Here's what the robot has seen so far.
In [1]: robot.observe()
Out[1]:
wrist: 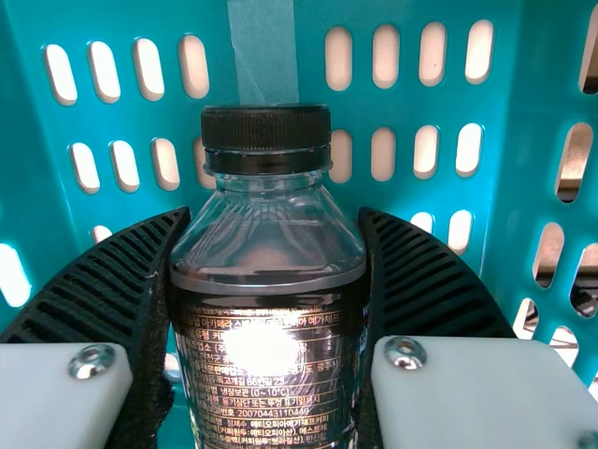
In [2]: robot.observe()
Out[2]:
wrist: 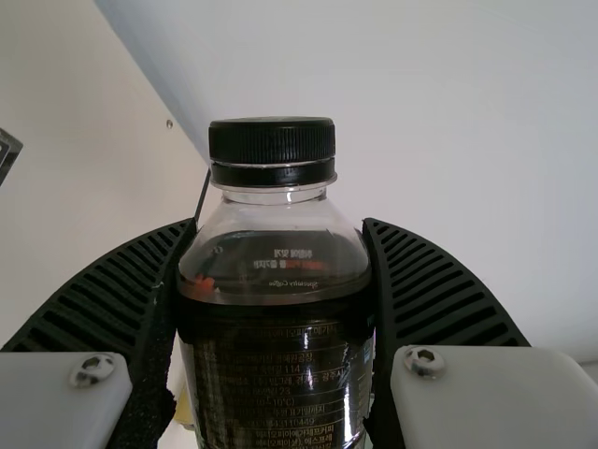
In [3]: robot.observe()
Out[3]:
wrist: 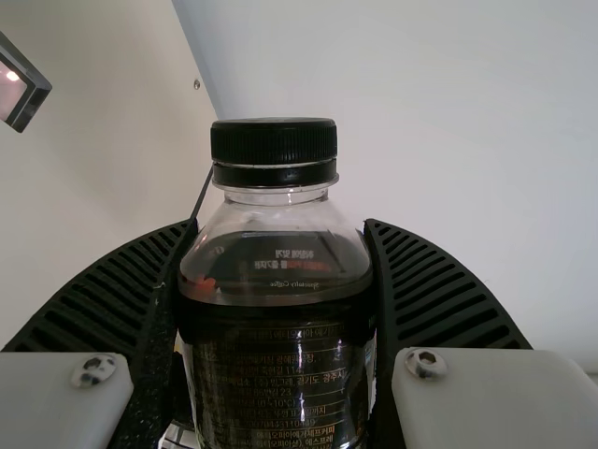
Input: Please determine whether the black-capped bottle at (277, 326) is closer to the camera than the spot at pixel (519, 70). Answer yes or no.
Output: Yes.
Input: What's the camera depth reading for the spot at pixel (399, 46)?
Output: 48.6 cm.
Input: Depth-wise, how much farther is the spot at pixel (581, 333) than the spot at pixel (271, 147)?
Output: 88.3 cm.
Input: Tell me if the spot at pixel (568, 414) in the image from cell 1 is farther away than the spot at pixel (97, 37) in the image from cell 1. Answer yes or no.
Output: No.
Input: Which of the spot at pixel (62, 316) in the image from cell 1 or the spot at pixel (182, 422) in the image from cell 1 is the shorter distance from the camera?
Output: The spot at pixel (62, 316) in the image from cell 1.
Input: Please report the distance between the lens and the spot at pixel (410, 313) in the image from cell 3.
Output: 8.4 cm.
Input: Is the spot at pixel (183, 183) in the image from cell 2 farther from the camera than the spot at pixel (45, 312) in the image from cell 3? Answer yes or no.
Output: Yes.
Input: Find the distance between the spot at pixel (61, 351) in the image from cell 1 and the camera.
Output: 6.7 cm.
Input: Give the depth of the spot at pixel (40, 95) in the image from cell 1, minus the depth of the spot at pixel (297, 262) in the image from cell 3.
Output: 5.4 cm.
